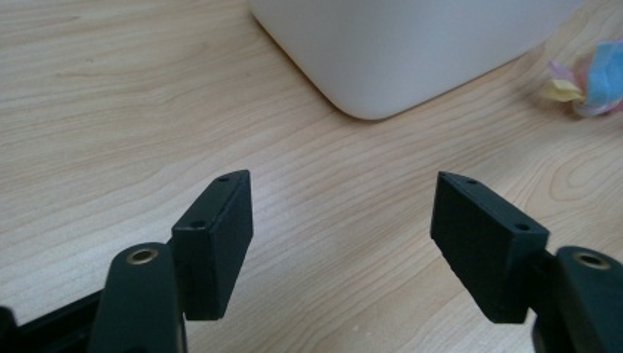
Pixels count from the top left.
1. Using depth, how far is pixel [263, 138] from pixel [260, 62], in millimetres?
70 millimeters
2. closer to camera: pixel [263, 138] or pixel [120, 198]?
Pixel [120, 198]
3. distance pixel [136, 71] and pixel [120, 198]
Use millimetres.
96 millimeters
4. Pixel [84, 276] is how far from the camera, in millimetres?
147 millimeters
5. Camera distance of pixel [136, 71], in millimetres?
214 millimeters
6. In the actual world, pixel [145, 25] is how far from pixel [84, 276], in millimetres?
186 millimeters
